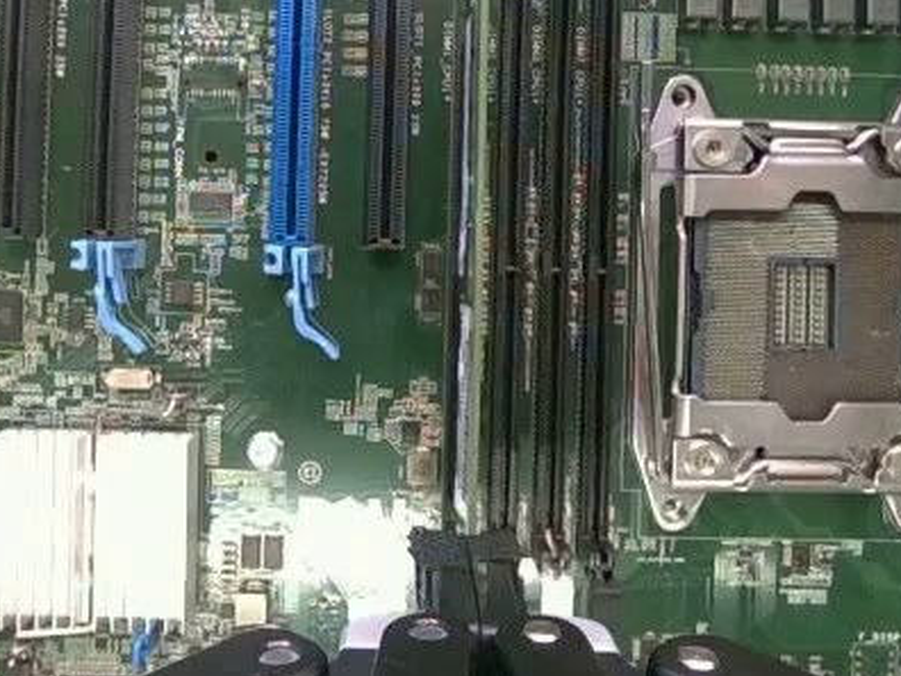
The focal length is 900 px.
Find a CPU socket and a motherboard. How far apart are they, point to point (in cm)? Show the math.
CPU socket: at (804, 306), depth ≈ 20.5 cm
Motherboard: at (567, 112), depth ≈ 20.5 cm
Gap across the image ≈ 7.0 cm
Depth gap = 20.5 - 20.5 = 0.0 cm
Straight-line distance = √(gap across the image² + depth gap²) = √(7.0² + 0.0²) = 7.0 cm
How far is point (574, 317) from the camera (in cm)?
20.5
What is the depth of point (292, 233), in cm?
19.8
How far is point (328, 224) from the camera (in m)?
0.205
